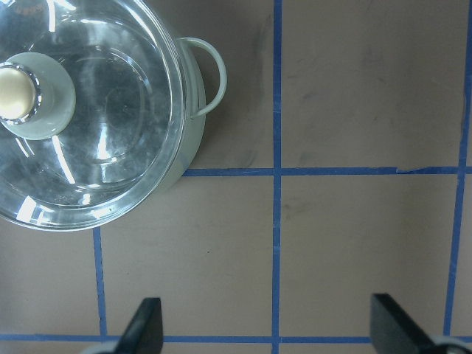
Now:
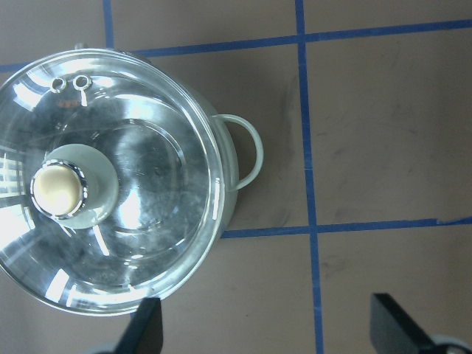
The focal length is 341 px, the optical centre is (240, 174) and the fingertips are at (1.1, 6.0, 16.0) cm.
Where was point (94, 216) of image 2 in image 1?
[49, 128]
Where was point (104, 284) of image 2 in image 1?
[62, 204]
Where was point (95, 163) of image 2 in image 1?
[53, 73]
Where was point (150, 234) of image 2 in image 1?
[115, 164]
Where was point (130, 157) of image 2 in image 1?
[95, 85]
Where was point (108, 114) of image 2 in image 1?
[75, 39]
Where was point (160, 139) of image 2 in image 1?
[126, 68]
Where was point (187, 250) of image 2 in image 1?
[145, 172]
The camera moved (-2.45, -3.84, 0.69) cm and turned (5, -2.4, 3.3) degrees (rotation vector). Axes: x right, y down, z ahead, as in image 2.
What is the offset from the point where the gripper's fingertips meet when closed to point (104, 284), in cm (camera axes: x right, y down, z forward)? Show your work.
Same point in image 1: (62, 204)
Lens distortion: small
Corrected for the turn = (62, 204) rotated by (-5, 2.4, -3.3) degrees = (81, 243)
Parallax in y = 243 - 284 = -41 px
Pixels from centre = 243 - 174 = 69 px
Depth = (focal length × move down - pixels from centre × move ahead) / parallax = (341 × (-3.84) - 69 × 0.69) / (-41) = (-1309.44 - 47.61) / (-41) = -1357.05 / (-41) = 33.1 cm
Right of the camera = (x - centre x) × depth / focal length = (104 - 240) × 33.1 / 341 = -13.2 cm
Down from the camera = (y - centre y) × depth / focal length = (284 - 174) × 33.1 / 341 = 10.7 cm
Offset = (right, down, depth) - fingertips = (-13.2, 10.7, 33.1) - (1.1, 6.0, 16.0) = (-14.3, 4.7, 17.1) cm
Between the fingers? no
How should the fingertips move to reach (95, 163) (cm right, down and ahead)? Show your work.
Same point in image 1: (53, 73)
Lens distortion: small
Corrected for the turn = (53, 73) rotated by (-5, 2.4, -3.3) degrees = (70, 116)
Parallax in y = 116 - 163 = -47 px
Pixels from centre = 116 - 174 = -58 px
Depth = (focal length × move down - pixels from centre × move ahead) / parallax = (341 × (-3.84) - (-58) × 0.69) / (-47) = (-1309.44 - (-40.02)) / (-47) = -1269.42 / (-47) = 27.0 cm
Right of the camera = (x - centre x) × depth / focal length = (95 - 240) × 27.0 / 341 = -11.5 cm
Down from the camera = (y - centre y) × depth / focal length = (163 - 174) × 27.0 / 341 = -0.9 cm
Offset = (right, down, depth) - fingertips = (-11.5, -0.9, 27.0) - (1.1, 6.0, 16.0) = (-12.6, -6.9, 11.0) cm
Between the fingers? no
